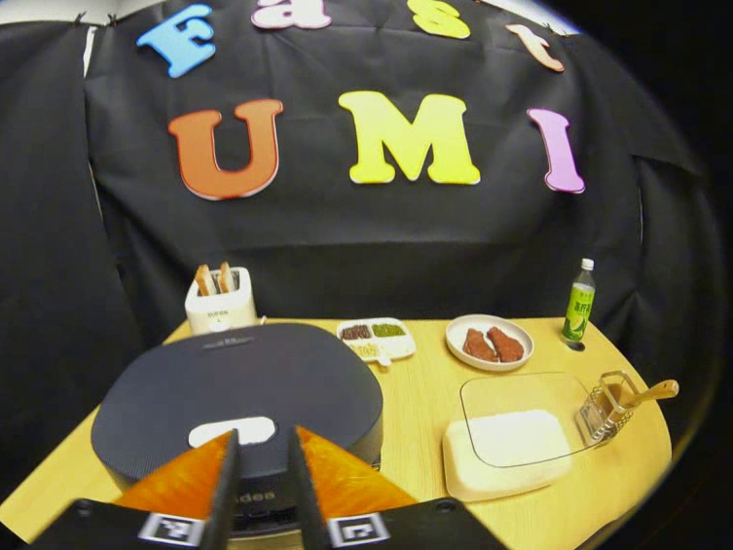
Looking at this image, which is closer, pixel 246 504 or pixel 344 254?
pixel 246 504

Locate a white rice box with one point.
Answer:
(506, 448)

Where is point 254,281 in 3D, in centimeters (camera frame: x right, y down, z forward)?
(-31.5, 2.0, 83.9)

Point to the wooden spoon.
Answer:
(651, 392)

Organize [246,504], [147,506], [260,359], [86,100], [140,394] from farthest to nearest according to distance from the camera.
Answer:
[86,100] → [260,359] → [140,394] → [246,504] → [147,506]

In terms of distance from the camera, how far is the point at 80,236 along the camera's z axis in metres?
0.60

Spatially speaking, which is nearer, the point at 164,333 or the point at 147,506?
the point at 147,506

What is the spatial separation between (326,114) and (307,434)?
0.83 meters

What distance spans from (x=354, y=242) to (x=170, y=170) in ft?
1.87

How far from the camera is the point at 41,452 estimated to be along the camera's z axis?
1.250 feet

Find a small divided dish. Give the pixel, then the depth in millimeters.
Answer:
(376, 337), 682 millimeters

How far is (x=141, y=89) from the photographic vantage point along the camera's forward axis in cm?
59.6

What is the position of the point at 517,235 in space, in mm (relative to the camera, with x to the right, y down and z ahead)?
(468, -144, 863)

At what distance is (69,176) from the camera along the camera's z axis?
53.7 cm

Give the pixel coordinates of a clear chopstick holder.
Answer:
(606, 410)

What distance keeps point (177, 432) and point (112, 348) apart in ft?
2.93

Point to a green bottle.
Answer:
[579,304]

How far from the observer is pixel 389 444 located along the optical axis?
15.61 inches

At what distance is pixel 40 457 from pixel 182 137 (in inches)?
48.59

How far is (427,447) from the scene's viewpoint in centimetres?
39.0

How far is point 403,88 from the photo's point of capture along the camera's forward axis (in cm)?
72.0

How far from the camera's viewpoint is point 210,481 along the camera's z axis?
77 mm

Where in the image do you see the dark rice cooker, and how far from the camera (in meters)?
[239, 370], 0.221 meters
